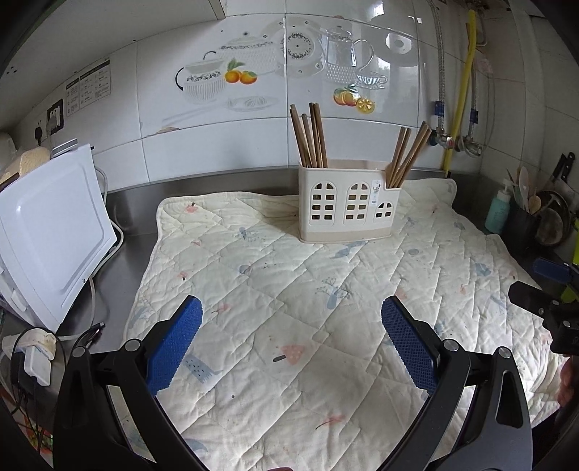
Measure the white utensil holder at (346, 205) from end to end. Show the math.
Actual span: about 15.8 cm
Edge pixels: (349, 160), (349, 242)
Apparent span = 242 - 160 = 82 px
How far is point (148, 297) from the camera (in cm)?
28.6
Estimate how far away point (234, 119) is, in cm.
40.6
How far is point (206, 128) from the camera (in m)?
0.404
